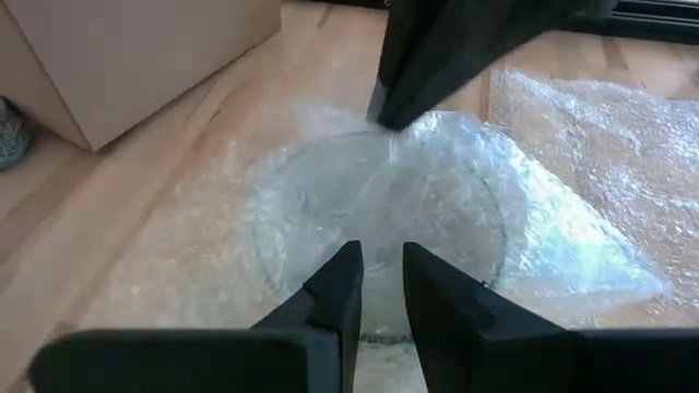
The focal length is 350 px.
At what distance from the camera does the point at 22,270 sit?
21.8 centimetres

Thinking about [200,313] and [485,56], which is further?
[200,313]

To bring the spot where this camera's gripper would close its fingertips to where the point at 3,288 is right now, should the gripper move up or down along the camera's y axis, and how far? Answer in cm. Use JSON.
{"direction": "down", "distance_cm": 3.4}

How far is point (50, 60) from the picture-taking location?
0.22 metres

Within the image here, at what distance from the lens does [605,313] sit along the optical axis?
0.20 meters

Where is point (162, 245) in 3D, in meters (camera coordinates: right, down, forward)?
(-0.125, 0.030, 0.232)

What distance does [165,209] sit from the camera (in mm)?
250

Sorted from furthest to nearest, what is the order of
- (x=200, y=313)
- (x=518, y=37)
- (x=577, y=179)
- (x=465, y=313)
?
(x=577, y=179) > (x=200, y=313) > (x=518, y=37) > (x=465, y=313)

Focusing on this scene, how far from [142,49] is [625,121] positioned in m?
0.41

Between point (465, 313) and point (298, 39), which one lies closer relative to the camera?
point (465, 313)

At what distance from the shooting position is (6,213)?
0.805 feet

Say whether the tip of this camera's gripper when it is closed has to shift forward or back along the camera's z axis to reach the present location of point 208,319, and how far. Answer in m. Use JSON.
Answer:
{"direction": "forward", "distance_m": 0.092}

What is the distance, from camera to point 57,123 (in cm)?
27.1

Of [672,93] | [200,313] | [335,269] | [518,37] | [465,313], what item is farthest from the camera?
[672,93]

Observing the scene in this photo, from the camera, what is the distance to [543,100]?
0.34m

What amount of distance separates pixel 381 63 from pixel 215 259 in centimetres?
16.4

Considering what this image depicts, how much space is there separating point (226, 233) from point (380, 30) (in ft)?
1.05

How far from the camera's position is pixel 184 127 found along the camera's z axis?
306 mm

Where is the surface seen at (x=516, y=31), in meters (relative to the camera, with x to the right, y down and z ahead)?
(0.055, -0.056, 0.117)

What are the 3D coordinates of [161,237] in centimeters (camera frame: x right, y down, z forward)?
(-12.8, 2.5, 23.5)

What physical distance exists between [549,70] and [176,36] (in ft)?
1.19

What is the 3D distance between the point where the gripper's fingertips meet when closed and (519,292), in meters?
0.14

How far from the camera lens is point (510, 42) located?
0.12m

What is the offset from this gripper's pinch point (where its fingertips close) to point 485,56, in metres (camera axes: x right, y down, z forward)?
(0.036, -0.068, 0.011)

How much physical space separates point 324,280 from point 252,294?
5.88 inches

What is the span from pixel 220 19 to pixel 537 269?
332 millimetres

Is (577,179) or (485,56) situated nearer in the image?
(485,56)
